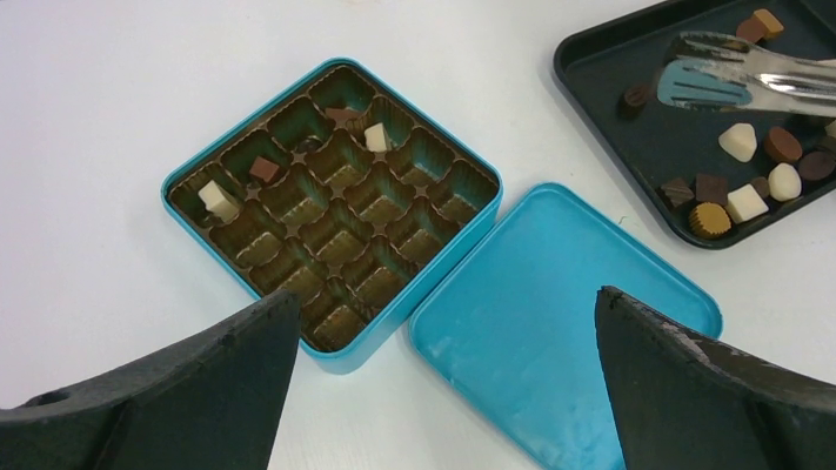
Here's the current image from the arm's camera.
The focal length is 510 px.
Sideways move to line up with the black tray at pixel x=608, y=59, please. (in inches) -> right by 6.3
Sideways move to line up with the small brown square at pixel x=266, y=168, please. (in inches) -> left by 5.4
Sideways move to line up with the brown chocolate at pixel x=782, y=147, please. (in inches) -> right by 11.8
